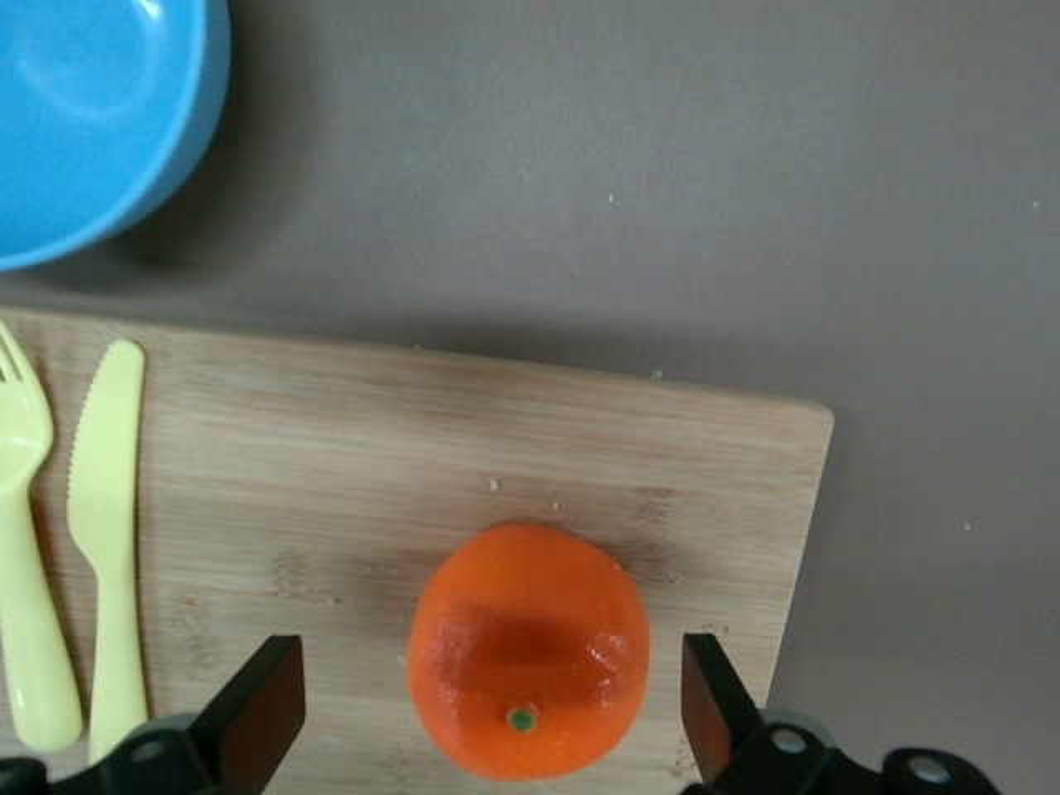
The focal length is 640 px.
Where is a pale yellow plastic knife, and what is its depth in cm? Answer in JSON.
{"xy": [105, 530], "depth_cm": 21.5}
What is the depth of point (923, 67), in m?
0.20
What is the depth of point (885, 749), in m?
0.26
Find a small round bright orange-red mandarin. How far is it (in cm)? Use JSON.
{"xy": [530, 650], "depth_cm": 17.3}
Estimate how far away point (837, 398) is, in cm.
22.9
